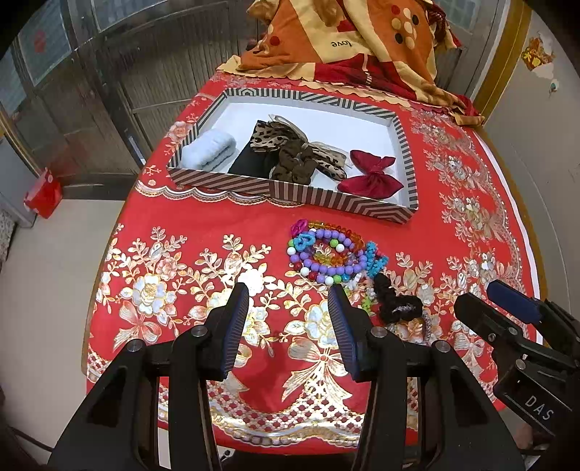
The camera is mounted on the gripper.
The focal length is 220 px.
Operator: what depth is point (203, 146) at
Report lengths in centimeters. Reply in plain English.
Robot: From the viewpoint of this photo, point (203, 146) is 27.1 cm away.
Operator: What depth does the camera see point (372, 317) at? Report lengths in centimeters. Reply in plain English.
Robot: Relative to the camera, point (372, 317) sits at a depth of 21.6 cm.
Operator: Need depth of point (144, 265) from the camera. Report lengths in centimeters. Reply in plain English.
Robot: In camera coordinates, point (144, 265) has a depth of 23.6 cm.
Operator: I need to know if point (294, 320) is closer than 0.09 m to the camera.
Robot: Nope
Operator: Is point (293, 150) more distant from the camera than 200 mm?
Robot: Yep
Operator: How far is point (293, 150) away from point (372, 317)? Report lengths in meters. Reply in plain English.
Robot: Straight-line distance, point (293, 150) to point (372, 317): 0.221 m.
